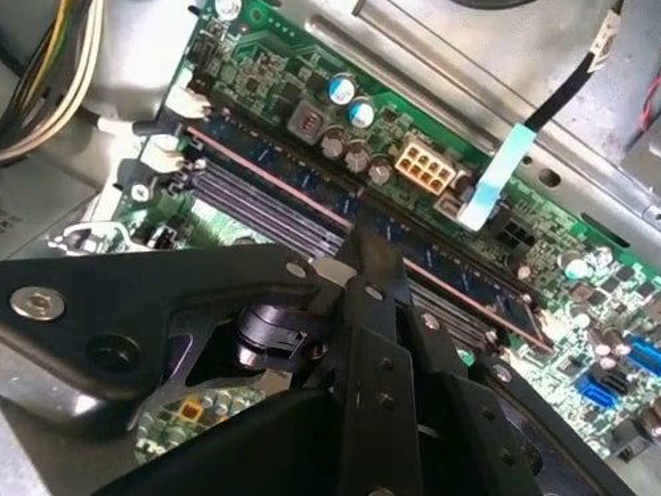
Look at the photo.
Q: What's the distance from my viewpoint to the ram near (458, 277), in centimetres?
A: 17.5cm
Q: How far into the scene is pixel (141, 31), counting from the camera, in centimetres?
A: 18.3cm
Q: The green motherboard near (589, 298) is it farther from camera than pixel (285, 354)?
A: yes
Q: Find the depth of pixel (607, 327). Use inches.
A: 8.3in
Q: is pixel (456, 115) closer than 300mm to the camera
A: yes
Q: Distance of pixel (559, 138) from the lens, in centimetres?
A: 19.2cm
